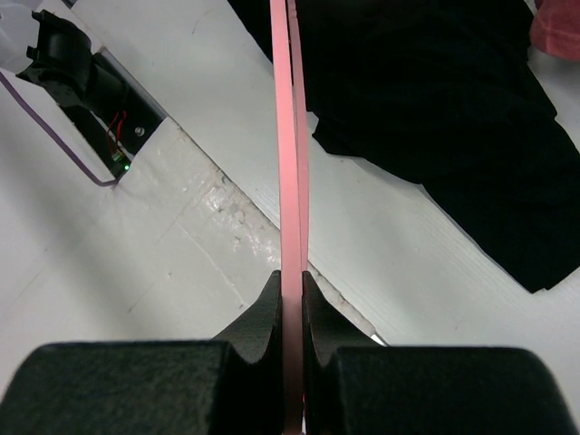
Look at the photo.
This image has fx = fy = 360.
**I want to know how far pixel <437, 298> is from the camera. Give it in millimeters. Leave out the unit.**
379

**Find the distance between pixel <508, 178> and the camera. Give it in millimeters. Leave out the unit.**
350

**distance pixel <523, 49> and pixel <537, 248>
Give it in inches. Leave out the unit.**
7.9

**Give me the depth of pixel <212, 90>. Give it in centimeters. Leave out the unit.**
51.0

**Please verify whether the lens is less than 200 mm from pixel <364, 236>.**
no

